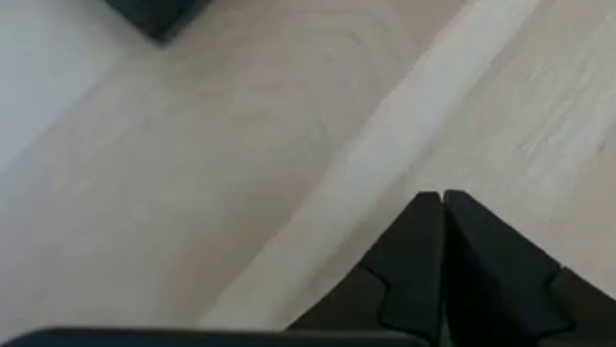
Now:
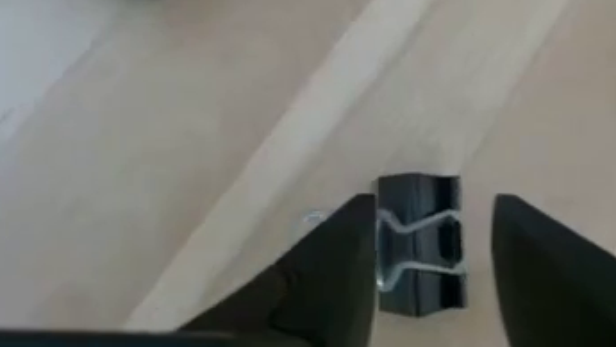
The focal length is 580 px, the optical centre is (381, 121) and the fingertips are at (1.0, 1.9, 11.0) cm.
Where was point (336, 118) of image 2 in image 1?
[371, 199]
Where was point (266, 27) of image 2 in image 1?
[293, 87]
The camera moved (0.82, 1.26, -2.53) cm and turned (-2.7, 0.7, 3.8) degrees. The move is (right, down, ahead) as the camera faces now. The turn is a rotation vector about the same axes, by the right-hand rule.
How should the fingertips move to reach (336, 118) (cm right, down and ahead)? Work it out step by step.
Same point in image 1: (371, 199)
Lens distortion: small
Corrected for the turn = (371, 199) rotated by (2.7, -0.7, -3.8) degrees = (368, 172)
Disparity in y = 172 - 118 = 54 px
Pixels from centre = 172 - 121 = 51 px
Depth = (focal length * move down - pixels from centre * move ahead) / disparity = (580 * 1.26 - 51 * (-2.53)) / 54 = (730.8 - (-129.03)) / 54 = 859.83 / 54 = 15.9 cm
Right of the camera = (x - centre x) * depth / focal length = (336 - 381) * 15.9 / 580 = -1.2 cm
Down from the camera = (y - centre y) * depth / focal length = (118 - 121) * 15.9 / 580 = -0.1 cm
From the fingertips = (right, down, depth) - fingertips = (-1.2, -0.1, 15.9) - (1.0, 1.9, 11.0) = (-2.2, -2.0, 4.9) cm
Is that point where the fingertips would close? no
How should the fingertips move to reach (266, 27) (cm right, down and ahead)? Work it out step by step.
Same point in image 1: (293, 87)
Lens distortion: small
Corrected for the turn = (293, 87) rotated by (2.7, -0.7, -3.8) degrees = (282, 66)
Disparity in y = 66 - 27 = 39 px
Pixels from centre = 66 - 121 = -55 px
Depth = (focal length * move down - pixels from centre * move ahead) / disparity = (580 * 1.26 - (-55) * (-2.53)) / 39 = (730.8 - 139.15) / 39 = 591.65 / 39 = 15.2 cm
Right of the camera = (x - centre x) * depth / focal length = (266 - 381) * 15.2 / 580 = -3.0 cm
Down from the camera = (y - centre y) * depth / focal length = (27 - 121) * 15.2 / 580 = -2.5 cm
From the fingertips = (right, down, depth) - fingertips = (-3.0, -2.5, 15.2) - (1.0, 1.9, 11.0) = (-4.0, -4.4, 4.2) cm
Is that point where the fingertips would close? no
